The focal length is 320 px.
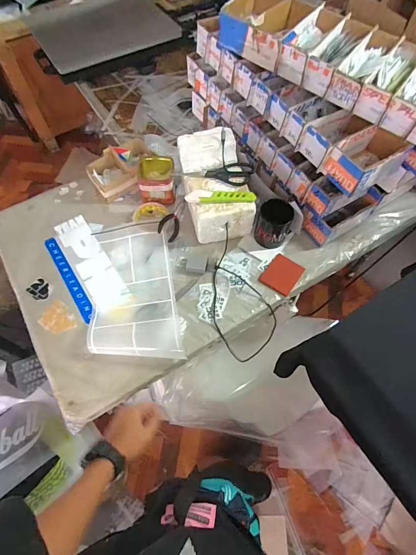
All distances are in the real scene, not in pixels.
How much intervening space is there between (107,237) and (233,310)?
0.375m

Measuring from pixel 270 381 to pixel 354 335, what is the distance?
1.200 ft

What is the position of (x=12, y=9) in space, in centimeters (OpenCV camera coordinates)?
(-102.8, -140.9, 169.7)

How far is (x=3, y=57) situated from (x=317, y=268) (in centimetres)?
181.5

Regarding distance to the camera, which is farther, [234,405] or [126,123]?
[126,123]

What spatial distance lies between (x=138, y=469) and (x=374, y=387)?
41.01 inches

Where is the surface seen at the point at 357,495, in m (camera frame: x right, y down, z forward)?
(0.541, 0.789, 1.170)

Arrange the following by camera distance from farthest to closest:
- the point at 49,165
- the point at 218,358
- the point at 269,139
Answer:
the point at 49,165, the point at 218,358, the point at 269,139

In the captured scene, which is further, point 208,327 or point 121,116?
point 121,116

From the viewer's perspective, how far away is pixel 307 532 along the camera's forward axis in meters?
1.132

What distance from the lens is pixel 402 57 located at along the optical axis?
693 millimetres

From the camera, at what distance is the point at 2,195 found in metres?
1.959

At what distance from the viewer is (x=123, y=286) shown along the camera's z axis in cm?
76.2

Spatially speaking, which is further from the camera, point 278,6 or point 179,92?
point 179,92

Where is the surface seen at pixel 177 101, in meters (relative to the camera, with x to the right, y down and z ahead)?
(-0.103, -0.596, 1.091)

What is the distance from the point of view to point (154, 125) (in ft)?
3.526

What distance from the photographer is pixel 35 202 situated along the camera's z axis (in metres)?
0.874

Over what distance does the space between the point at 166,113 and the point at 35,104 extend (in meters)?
1.156

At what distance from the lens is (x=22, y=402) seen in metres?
0.862

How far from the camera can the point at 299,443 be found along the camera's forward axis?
1.226 metres

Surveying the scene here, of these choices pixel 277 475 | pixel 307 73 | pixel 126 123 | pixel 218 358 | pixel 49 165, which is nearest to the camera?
pixel 307 73

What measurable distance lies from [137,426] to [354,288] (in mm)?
1341

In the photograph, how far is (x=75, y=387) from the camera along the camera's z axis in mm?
657
